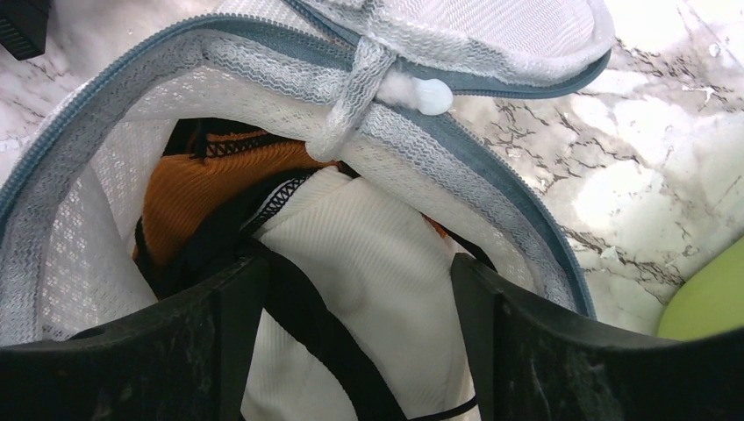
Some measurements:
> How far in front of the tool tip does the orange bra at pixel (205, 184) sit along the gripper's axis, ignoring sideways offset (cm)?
1.1
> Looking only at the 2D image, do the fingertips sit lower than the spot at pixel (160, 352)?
nope
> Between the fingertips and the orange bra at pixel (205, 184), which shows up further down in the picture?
the fingertips
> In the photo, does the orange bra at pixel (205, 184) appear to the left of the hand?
yep
